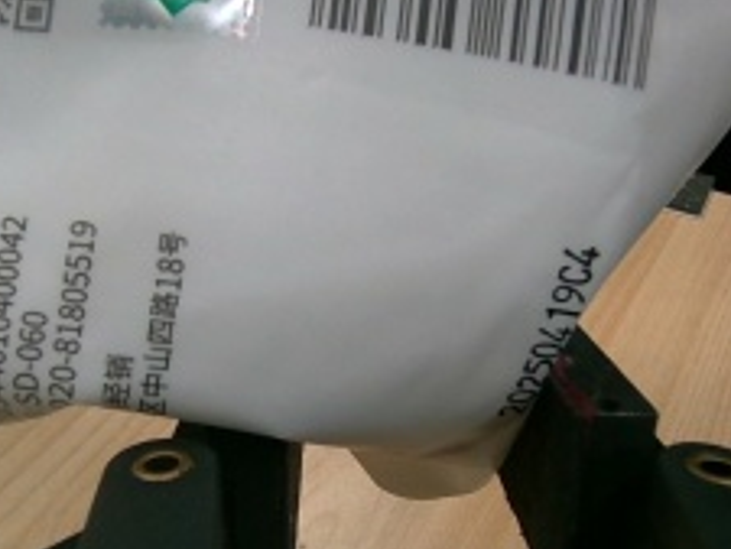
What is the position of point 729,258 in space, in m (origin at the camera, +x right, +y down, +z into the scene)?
(0.161, -0.007, 0.321)

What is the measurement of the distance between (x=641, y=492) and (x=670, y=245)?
0.279 metres

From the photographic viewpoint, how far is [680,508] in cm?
6.5

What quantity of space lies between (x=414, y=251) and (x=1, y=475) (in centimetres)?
19.5

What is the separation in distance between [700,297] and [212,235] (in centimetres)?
27.9

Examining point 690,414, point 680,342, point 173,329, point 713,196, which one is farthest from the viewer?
point 713,196

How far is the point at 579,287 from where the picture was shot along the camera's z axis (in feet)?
0.219

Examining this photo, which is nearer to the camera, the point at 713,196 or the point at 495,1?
the point at 495,1

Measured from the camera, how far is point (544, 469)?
0.080 meters

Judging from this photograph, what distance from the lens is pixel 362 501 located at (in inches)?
8.02

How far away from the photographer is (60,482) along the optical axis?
8.05 inches

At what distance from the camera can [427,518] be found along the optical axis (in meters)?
0.201

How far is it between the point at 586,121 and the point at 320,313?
0.028 meters

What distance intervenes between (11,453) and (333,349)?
0.192 metres

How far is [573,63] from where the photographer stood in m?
0.062

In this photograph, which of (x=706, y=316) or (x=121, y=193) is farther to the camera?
(x=706, y=316)

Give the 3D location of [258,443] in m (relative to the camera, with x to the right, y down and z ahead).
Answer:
(-0.011, 0.018, 0.072)

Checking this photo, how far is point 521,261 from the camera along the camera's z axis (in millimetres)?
64

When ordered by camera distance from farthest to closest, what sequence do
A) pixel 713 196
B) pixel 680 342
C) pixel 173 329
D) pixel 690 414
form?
1. pixel 713 196
2. pixel 680 342
3. pixel 690 414
4. pixel 173 329

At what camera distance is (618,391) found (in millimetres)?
77

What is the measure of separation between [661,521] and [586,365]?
0.020 metres

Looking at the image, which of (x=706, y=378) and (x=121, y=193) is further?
(x=706, y=378)

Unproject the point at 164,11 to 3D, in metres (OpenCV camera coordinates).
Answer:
(-0.017, -0.022, 0.060)
